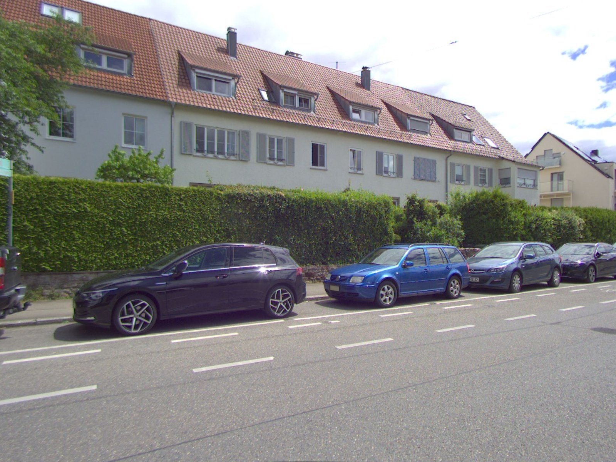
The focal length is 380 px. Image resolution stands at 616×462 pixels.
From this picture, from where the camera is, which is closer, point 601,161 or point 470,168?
point 470,168

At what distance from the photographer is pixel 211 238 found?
10756mm

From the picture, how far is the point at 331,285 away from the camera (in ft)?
29.4

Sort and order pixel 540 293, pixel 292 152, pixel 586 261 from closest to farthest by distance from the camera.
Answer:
pixel 540 293
pixel 586 261
pixel 292 152

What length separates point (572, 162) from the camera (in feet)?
133

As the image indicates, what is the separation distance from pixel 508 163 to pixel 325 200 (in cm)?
2415

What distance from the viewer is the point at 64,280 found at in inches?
349

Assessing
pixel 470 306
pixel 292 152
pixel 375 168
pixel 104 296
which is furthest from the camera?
pixel 375 168

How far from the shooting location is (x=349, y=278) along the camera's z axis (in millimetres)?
8760

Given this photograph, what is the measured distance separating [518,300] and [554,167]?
132ft

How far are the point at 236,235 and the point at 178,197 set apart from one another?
1.93 metres

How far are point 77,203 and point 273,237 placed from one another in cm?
526

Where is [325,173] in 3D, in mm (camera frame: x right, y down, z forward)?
(1034, -3348, 23042)

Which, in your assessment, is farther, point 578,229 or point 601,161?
point 601,161

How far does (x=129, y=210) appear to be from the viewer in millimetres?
9705

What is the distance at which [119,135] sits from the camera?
17163mm

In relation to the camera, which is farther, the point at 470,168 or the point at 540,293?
the point at 470,168

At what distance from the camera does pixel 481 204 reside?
60.6 ft

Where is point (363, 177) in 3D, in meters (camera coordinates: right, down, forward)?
(3.59, -3.34, 24.56)

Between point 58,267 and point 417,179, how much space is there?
23166 mm

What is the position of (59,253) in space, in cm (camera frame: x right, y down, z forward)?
(-582, 50, 885)

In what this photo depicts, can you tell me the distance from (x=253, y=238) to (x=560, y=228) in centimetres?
1751

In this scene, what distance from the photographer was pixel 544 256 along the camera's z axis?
12653mm
